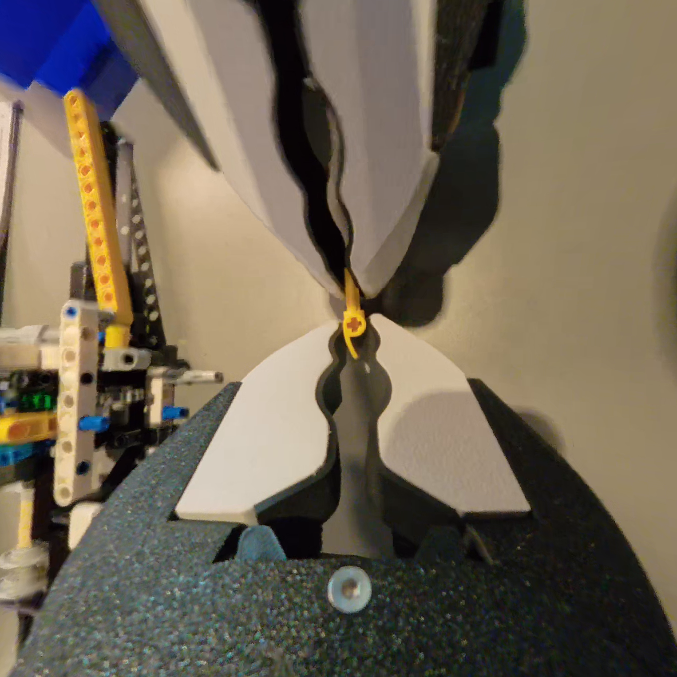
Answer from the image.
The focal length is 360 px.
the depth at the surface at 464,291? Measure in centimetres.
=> 14.1 cm
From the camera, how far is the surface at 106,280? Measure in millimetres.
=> 154 mm
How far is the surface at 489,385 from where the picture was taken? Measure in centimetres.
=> 13.6 cm
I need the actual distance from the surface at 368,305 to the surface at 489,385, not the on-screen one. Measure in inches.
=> 2.3 in
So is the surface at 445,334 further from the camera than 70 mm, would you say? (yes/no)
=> Yes
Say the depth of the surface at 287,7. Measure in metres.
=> 0.087 m
